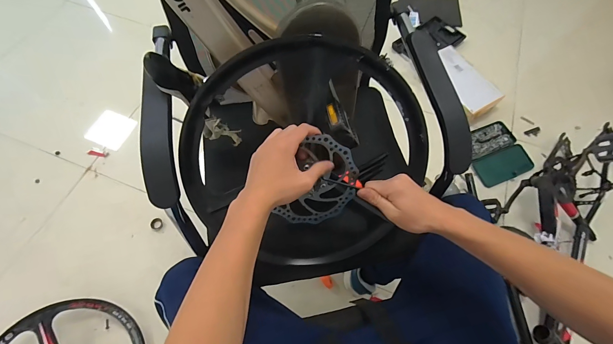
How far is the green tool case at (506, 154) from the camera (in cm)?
118.5
